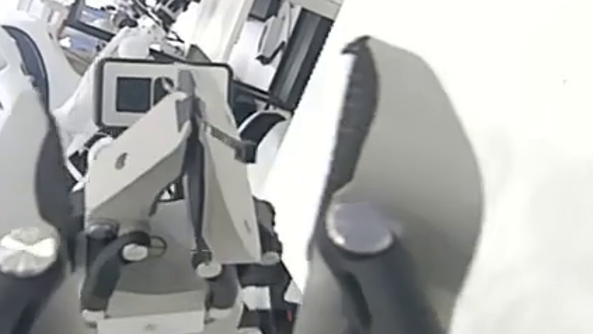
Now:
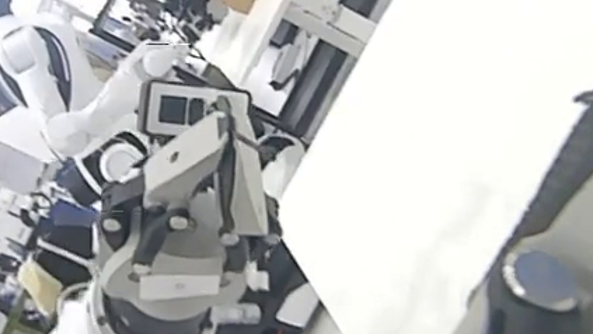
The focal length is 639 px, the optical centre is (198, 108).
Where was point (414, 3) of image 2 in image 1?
out of view
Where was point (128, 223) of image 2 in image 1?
moved
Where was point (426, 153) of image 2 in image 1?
hidden
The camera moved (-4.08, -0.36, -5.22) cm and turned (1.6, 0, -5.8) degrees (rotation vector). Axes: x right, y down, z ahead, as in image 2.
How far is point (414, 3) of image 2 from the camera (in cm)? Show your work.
Match in image 1: out of view, so can't triangulate
Depth by eye ~ 64.4 cm
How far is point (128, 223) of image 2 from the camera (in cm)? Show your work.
Match in image 1: it moved, so can't triangulate
Depth by eye ~ 28.9 cm
